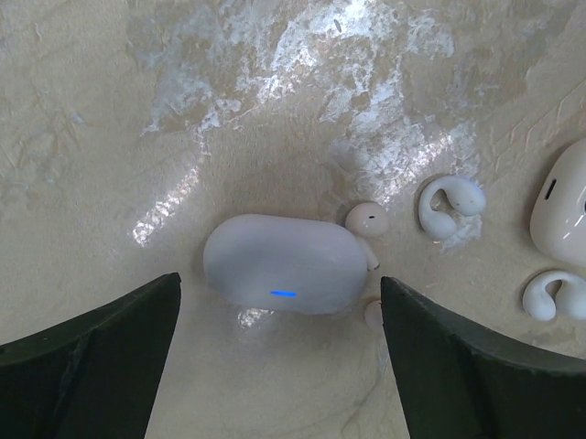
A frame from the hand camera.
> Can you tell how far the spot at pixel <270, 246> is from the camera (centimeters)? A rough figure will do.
14 cm from the camera.
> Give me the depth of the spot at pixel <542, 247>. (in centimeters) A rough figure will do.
Depth: 15 cm.
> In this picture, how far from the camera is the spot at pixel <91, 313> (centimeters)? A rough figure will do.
It's about 10 cm away.
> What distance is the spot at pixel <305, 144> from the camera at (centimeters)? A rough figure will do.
I'd estimate 15 cm.
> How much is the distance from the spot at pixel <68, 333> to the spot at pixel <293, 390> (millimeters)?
The distance is about 127 mm.
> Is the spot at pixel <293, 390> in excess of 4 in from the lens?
Yep
